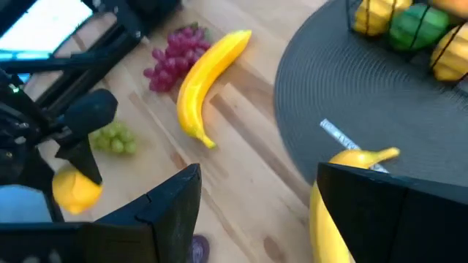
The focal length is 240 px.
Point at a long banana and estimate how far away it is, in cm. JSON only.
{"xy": [224, 51], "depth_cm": 36.3}
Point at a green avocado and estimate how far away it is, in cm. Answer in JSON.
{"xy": [406, 19], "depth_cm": 26.1}
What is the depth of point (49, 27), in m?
0.587
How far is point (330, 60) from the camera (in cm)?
33.3
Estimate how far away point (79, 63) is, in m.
0.428
